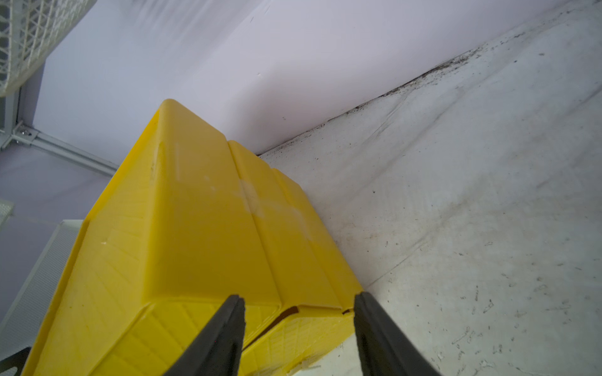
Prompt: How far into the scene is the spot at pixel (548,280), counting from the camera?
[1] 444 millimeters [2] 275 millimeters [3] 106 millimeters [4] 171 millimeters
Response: 4

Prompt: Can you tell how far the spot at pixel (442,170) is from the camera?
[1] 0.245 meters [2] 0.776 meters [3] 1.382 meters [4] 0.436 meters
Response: 1

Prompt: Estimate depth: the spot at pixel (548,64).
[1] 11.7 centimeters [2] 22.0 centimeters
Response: 2

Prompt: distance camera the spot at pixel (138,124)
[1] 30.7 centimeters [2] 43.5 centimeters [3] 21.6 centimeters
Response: 2

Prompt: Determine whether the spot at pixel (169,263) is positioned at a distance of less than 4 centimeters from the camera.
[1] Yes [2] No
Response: 2

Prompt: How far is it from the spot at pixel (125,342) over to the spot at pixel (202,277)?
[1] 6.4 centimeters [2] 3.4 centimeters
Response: 2

